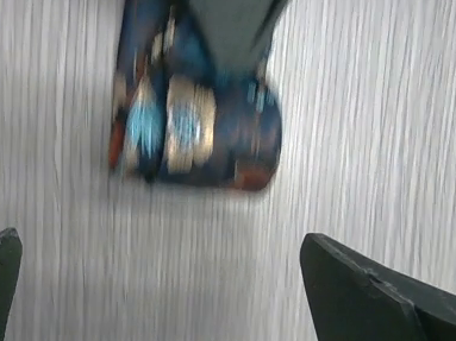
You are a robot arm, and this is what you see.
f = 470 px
How far apart sideways are the gripper tips and the navy floral roll, and in what direction? Don't use digits.
=> One centimetre to the right.
